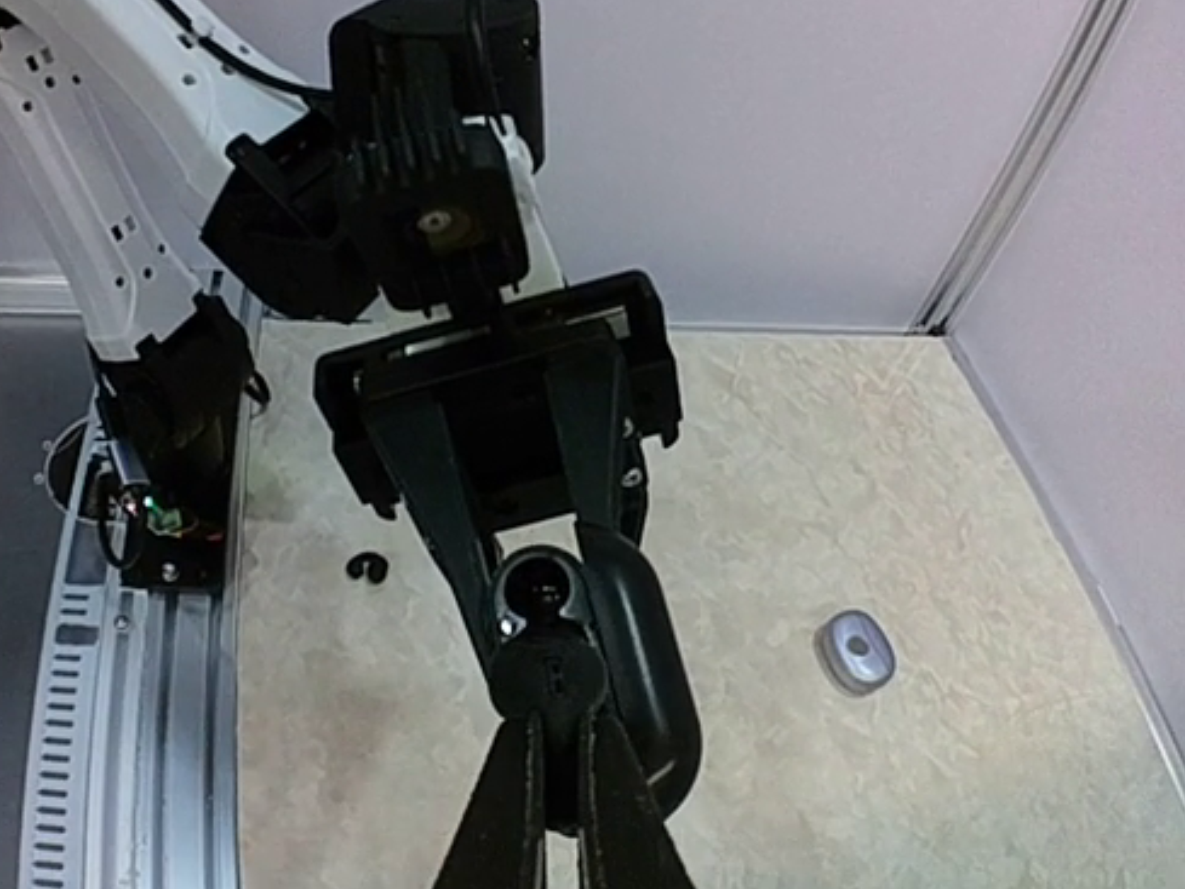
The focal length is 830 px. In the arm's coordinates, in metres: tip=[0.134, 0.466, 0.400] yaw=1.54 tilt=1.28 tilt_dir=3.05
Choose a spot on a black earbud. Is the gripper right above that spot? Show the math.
Black earbud: pixel (539, 587)
Spot straight below the gripper: (558, 752)
Error right in the image ≈ 0.003 m
Error up in the image ≈ 0.041 m
Image right, in the arm's axes = (cos(yaw), sin(yaw)) = (cos(1.54), sin(1.54)) = (0.031, 1.000)
Image up, in the arm's axes = (-sin(yaw), cos(yaw)) = (-1.000, 0.031)
Move = error right × image right + error up × image up = 0.003 × (0.031, 1.000) + 0.041 × (-1.000, 0.031) = (-0.041, 0.004) m
New position = tip + move = (0.134, 0.466) + (-0.041, 0.004) = (0.093, 0.470) m
Distance to move = √((-0.041)² + 0.004²) = 0.041 m
Lined up (within 0.02 m)? 0.041 ≥ 0.02, so no
